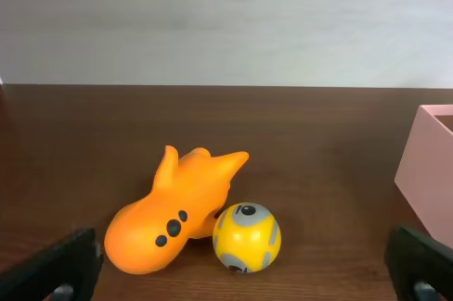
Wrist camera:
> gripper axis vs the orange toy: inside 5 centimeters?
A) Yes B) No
B
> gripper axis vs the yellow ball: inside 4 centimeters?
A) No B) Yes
A
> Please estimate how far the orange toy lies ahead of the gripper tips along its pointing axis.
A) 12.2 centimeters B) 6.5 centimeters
A
